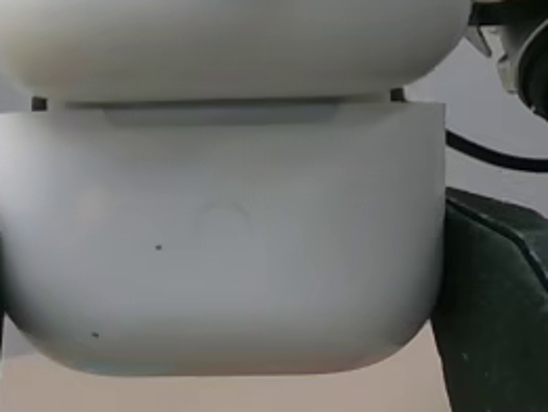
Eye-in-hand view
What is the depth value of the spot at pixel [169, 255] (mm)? I'd say 84 millimeters.
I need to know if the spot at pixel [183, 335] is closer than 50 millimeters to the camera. No
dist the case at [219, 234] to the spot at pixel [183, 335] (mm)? Just about 11 millimeters.
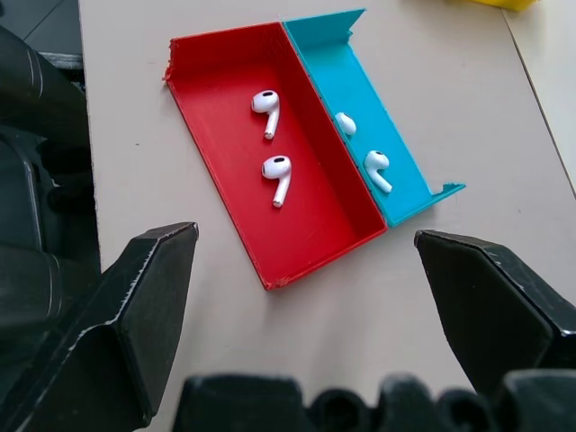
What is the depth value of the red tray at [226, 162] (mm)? I'd say 214 millimeters.
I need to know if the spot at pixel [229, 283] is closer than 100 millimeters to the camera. No
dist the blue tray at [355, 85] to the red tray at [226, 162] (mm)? Just about 121 millimeters.
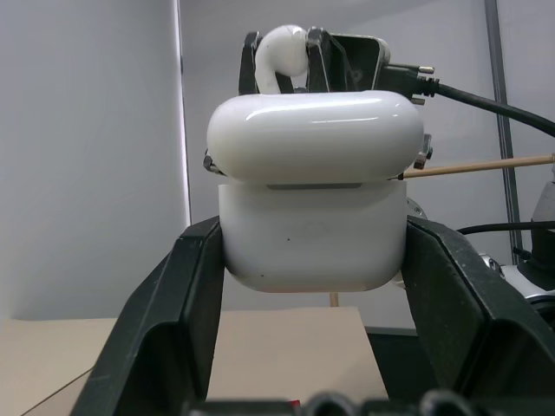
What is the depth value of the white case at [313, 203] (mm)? I'd say 85 millimeters.
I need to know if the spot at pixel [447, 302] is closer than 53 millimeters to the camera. No
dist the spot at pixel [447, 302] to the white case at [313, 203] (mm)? Just about 36 millimeters.
